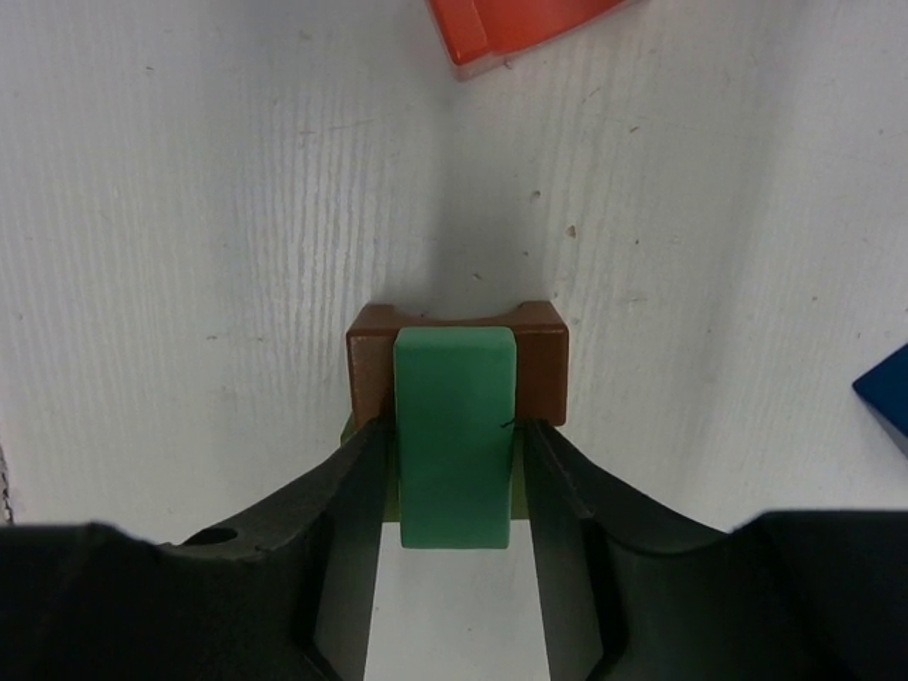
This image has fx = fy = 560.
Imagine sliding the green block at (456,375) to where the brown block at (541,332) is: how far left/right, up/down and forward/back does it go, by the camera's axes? 22 millimetres to the right; 11 millimetres up; 13 millimetres forward.
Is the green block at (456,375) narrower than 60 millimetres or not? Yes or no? Yes.
